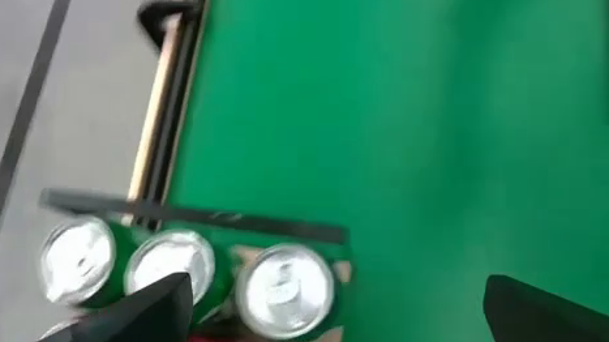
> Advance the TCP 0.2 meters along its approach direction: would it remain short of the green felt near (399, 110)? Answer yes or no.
Yes
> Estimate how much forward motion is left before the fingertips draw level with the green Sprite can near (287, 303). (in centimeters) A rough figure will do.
11 centimeters
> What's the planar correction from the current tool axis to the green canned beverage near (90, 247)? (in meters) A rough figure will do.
Left: 0.14 meters, down: 0.05 meters
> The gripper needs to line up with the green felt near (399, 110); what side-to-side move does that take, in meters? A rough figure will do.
Right: 0.09 meters
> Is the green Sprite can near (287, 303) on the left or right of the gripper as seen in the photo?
Left
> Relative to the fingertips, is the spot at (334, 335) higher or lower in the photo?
Lower
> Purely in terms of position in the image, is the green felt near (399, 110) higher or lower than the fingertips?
Higher
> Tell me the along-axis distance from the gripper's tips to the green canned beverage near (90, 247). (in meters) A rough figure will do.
0.15 meters
